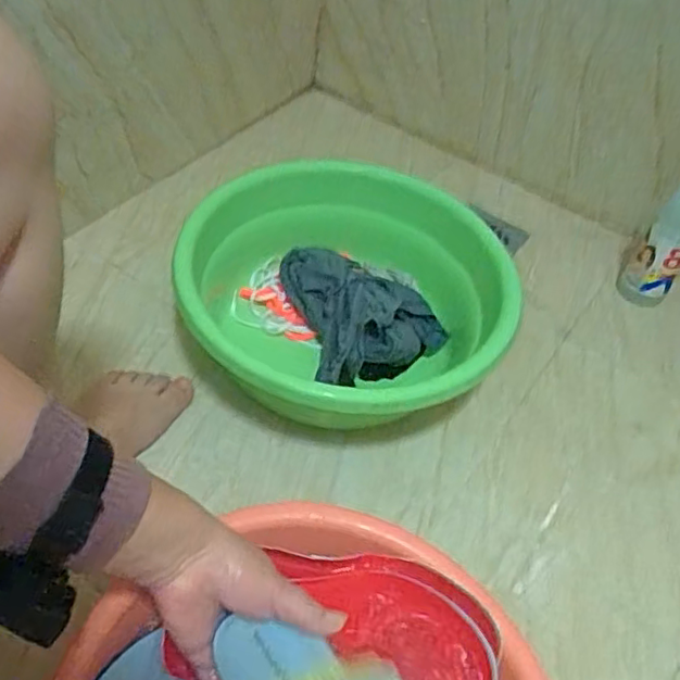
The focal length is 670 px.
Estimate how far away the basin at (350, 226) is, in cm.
75.9
